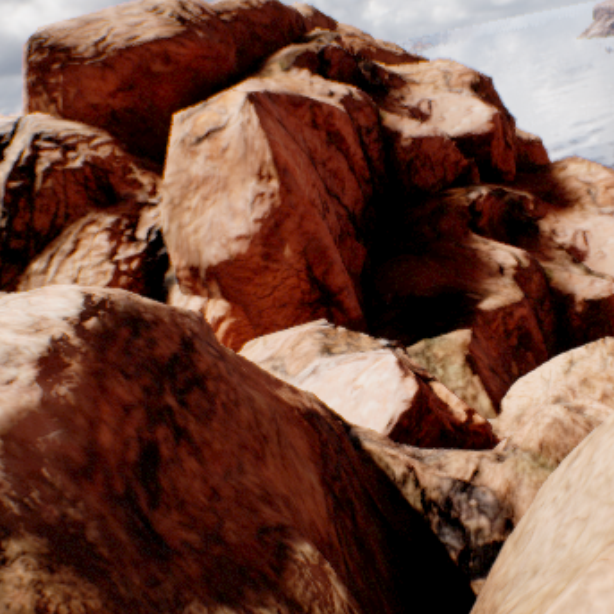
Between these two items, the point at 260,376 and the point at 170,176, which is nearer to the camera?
the point at 260,376

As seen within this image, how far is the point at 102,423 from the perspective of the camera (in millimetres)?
2011

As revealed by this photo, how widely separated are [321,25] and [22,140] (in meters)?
31.1

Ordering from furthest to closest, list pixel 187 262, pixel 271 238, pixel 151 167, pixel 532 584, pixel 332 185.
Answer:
pixel 151 167, pixel 332 185, pixel 187 262, pixel 271 238, pixel 532 584

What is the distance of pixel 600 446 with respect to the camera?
2.36m

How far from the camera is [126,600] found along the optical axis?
1359 millimetres

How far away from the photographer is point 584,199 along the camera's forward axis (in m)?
39.9

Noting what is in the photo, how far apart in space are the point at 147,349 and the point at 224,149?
2675 centimetres

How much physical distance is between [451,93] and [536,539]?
156 feet

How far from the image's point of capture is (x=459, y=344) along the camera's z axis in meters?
22.9

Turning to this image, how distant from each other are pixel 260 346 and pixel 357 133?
19824 millimetres

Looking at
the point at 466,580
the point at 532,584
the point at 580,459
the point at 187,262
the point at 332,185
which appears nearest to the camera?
the point at 532,584

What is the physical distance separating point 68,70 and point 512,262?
91.9 feet

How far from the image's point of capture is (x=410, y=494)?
433 cm

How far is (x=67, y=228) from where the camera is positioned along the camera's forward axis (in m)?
34.5

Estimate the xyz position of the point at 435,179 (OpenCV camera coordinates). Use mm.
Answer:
(8880, -8561, 38131)

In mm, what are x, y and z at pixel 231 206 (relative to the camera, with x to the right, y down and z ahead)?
(-3133, -4509, 27387)

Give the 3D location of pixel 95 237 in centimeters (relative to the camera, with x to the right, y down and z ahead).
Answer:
(-1086, -365, 3356)

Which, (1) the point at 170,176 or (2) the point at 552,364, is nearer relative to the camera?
(2) the point at 552,364

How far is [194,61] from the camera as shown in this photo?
38.9m

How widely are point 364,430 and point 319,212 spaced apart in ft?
81.4

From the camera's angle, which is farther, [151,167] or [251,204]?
[151,167]

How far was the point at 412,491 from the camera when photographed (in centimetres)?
435
